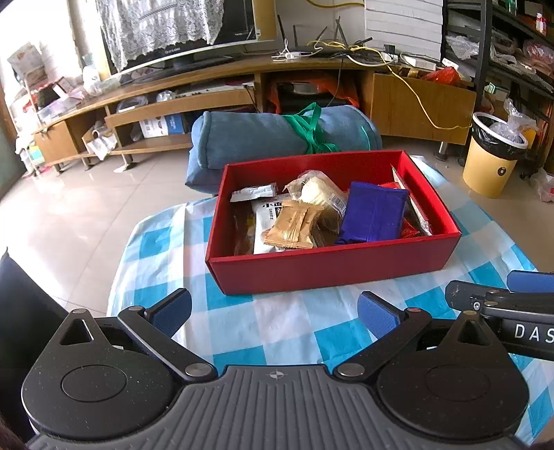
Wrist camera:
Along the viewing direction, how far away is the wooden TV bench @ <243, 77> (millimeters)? Approximately 826 mm
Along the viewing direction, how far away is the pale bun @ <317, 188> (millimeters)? Approximately 314 mm
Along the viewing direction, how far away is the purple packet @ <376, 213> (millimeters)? Approximately 295 mm
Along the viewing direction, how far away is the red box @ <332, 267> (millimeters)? Approximately 265 mm
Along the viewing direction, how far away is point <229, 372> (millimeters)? Approximately 59 mm
